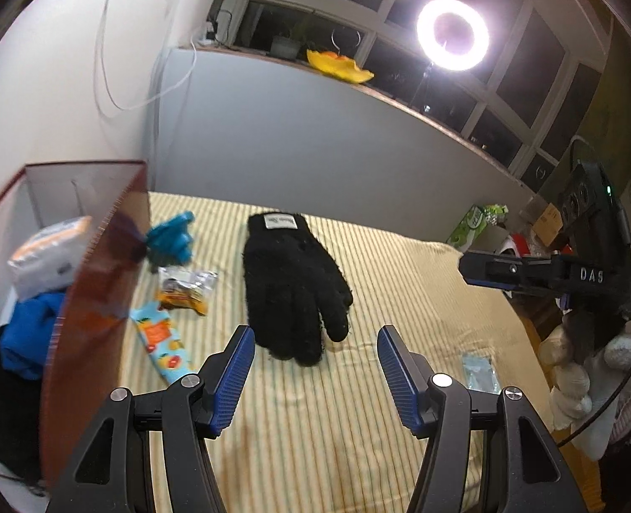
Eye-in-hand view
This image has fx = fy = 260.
The z-distance from the camera to the fruit-print packet near x=161, y=341 is 0.180 metres.
Looking through the camera, the yellow striped cloth near x=363, y=425 is about 0.193 metres away.
The red-brown box near x=94, y=286 lies at roughly 0.122 metres from the camera.
